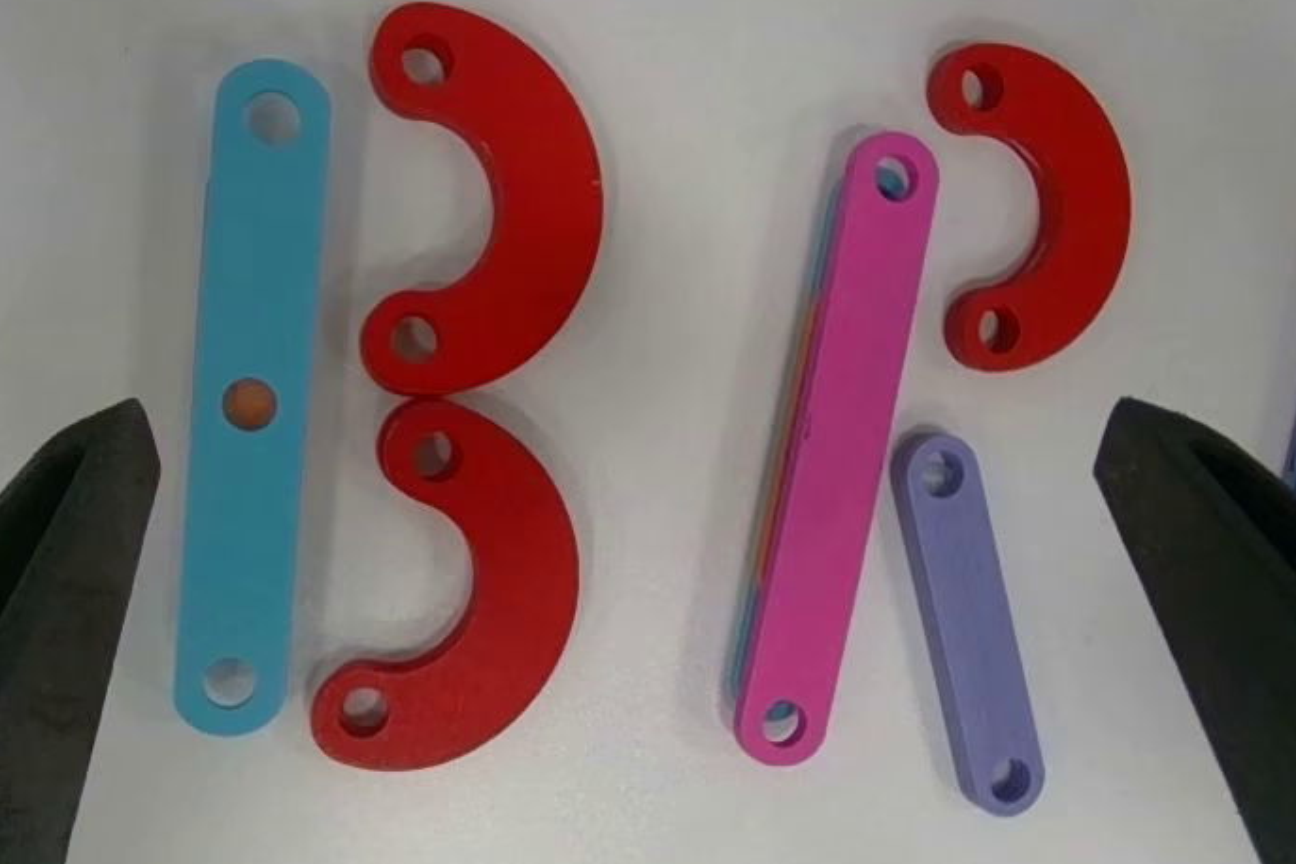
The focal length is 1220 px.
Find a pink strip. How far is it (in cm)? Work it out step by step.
Position in the image: (810, 572)
Opposite edges: (772, 762), (901, 134)
Size in pixels = √((901 - 772)² + (762 - 134)²) = 641 px
True size ≈ 13.1 cm
Depth = focal length × true size / size in pixels = 1220 × 13.1 / 641 = 24.9 cm
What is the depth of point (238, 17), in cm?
22.2
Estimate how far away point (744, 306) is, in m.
0.251
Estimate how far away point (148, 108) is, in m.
0.219
